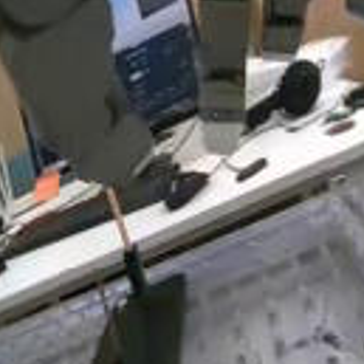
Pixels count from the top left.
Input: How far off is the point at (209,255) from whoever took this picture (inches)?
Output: 14.7 in
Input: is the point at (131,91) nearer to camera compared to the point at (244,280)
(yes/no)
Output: no
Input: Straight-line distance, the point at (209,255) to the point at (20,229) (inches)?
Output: 34.0 in
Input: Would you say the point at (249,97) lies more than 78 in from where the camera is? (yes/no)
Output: no
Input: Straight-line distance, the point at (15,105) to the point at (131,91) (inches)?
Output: 85.1 in
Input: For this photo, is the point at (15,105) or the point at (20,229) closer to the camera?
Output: the point at (20,229)
